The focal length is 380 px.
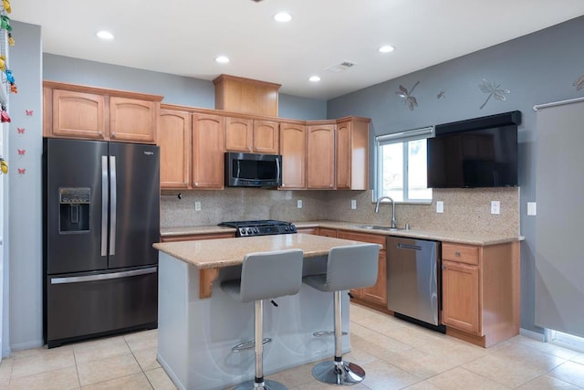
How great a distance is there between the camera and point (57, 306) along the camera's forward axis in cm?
317

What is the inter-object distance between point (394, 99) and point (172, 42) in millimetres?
2624

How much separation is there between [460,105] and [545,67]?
2.63ft

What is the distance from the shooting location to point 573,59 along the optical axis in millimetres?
3070

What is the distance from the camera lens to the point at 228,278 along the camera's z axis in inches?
101

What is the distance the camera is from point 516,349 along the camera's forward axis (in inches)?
123

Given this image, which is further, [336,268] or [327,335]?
[327,335]

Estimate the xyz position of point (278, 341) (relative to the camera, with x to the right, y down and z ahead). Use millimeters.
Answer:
(-95, 1053, 2734)

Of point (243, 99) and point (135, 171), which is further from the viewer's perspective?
point (243, 99)

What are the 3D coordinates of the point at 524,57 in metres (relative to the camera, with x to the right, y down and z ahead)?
(2.07, -1.23, 3.38)

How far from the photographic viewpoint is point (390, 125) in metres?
4.71

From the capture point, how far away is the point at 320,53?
151 inches

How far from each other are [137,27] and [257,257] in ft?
7.75

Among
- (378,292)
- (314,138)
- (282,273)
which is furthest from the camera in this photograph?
(314,138)

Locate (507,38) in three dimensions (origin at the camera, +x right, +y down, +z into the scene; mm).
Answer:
(1962, -1419, 3447)

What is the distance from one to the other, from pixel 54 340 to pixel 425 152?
4076 millimetres

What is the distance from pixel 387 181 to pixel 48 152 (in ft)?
12.1

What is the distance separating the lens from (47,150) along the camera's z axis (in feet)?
10.3

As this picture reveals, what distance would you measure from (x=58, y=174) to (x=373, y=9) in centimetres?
287

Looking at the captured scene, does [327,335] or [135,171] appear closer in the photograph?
[327,335]

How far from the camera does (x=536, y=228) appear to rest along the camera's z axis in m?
3.29

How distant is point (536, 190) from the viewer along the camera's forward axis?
129 inches

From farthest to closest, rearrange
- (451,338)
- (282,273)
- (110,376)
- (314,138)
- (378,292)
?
(314,138) → (378,292) → (451,338) → (110,376) → (282,273)
